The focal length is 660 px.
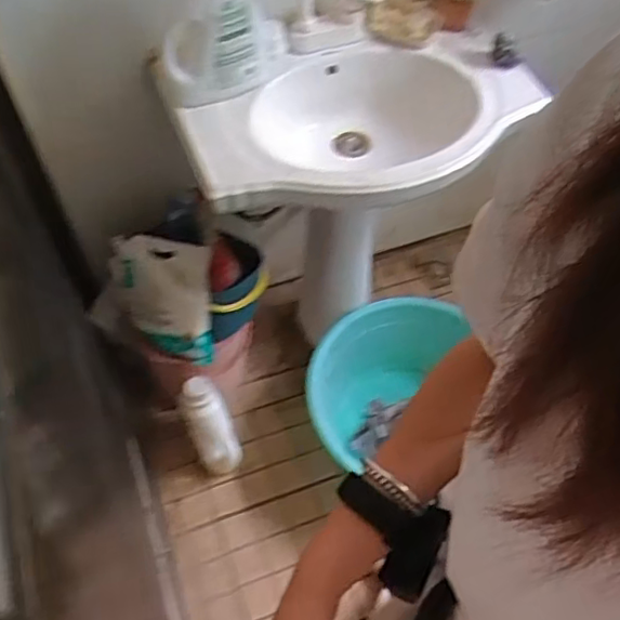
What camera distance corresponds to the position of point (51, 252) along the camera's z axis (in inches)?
51.51

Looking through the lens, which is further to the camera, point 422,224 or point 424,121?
point 422,224

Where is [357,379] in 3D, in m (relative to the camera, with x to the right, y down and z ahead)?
(0.114, 0.166, 1.594)

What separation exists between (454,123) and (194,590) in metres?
1.059

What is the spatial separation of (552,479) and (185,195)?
4.009ft

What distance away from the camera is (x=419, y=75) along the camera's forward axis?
1235 millimetres

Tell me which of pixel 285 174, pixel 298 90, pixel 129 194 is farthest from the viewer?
pixel 129 194

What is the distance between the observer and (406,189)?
100.7 centimetres

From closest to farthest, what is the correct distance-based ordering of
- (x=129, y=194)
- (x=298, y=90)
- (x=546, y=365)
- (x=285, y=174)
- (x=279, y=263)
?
1. (x=546, y=365)
2. (x=285, y=174)
3. (x=298, y=90)
4. (x=129, y=194)
5. (x=279, y=263)

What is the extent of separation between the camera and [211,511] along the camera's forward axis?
144.8 cm

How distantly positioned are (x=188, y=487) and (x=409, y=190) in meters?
0.855

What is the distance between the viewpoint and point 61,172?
124.0 centimetres

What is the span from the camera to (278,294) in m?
1.792

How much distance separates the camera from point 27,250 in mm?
1258

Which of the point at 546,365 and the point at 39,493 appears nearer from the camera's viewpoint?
the point at 546,365

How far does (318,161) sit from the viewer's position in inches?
48.52

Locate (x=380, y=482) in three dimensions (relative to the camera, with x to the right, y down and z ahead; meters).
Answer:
(0.050, 0.123, 0.476)

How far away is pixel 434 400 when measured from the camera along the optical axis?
1.563 ft

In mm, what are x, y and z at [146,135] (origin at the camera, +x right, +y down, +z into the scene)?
(-320, -341, 1293)

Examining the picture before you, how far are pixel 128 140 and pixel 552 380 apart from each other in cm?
115.7

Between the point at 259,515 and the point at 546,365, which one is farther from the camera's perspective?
the point at 259,515

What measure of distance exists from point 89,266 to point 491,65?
2.894 feet

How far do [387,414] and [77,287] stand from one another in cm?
74.1
